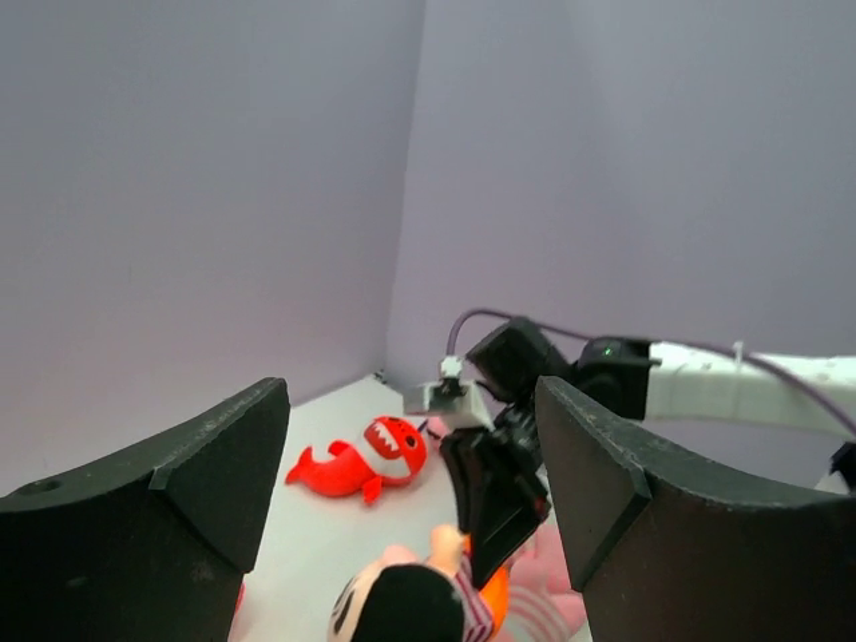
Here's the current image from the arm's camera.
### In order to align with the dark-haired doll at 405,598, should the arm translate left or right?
Left.

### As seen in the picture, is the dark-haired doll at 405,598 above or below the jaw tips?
Below.

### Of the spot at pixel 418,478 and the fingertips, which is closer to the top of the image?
The fingertips.

